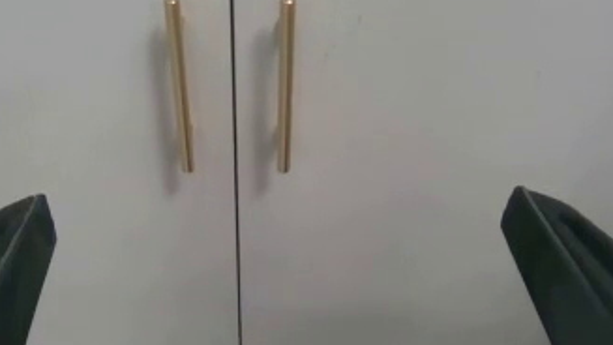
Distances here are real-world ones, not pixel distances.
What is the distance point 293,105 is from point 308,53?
0.044 meters

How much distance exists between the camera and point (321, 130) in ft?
1.645

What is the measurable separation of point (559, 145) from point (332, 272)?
0.228 m

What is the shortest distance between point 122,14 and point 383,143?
0.226 m

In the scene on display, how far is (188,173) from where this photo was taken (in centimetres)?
50.9

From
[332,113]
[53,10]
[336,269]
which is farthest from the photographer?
[336,269]

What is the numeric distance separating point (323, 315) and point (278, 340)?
61 millimetres

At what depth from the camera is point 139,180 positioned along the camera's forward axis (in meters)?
0.511

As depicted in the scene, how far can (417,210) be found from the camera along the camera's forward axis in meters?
0.568

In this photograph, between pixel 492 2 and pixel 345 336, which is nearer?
pixel 492 2

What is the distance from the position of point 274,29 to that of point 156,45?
0.085 meters

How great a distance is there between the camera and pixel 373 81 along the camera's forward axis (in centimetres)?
48.1

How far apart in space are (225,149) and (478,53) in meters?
0.203

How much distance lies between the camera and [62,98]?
1.496 feet

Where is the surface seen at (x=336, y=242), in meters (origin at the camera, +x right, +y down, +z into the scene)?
(0.026, 0.066, 0.582)

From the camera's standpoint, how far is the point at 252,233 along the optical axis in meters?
0.562

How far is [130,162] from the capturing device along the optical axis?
498mm

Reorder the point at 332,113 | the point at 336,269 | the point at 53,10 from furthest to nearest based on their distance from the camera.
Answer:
the point at 336,269, the point at 332,113, the point at 53,10

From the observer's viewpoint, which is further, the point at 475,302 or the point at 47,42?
the point at 475,302

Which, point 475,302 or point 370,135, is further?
point 475,302

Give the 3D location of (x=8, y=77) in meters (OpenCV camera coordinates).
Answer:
(-0.220, -0.071, 0.440)

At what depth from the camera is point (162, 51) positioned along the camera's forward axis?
1.454 ft

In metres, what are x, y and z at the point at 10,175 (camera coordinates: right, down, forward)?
(-0.248, 0.001, 0.492)
